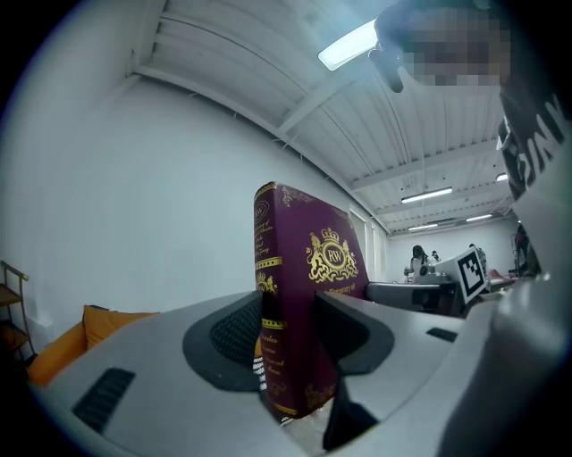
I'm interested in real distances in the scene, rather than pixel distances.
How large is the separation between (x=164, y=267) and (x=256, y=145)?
4.895 ft

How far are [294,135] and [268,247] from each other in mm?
1863

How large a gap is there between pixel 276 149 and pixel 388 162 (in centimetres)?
192.5

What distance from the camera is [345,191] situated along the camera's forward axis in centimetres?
280.2

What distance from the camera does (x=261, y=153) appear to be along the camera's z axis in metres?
1.447

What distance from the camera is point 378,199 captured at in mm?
3146

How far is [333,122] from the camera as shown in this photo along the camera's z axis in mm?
1402

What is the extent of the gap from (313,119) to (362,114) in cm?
61.1

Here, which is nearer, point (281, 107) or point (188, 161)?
point (188, 161)

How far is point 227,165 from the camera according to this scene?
1.158 m

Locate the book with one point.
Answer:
(299, 330)

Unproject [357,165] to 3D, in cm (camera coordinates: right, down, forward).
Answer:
(124.0, -111.3, 211.0)

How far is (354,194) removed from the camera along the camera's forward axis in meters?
2.680

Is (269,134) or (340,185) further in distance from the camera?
(340,185)

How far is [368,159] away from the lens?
75.60 inches

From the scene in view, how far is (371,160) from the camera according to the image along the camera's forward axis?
1.926 m

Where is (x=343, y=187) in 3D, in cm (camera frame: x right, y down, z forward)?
(111.6, -79.7, 249.0)

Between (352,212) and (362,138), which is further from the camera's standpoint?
(352,212)
